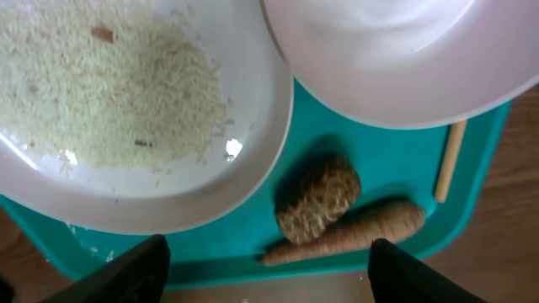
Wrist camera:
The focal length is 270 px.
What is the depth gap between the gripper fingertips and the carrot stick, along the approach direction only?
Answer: Approximately 7.5 cm.
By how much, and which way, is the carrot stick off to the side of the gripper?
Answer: 5.3 cm right, more or less.
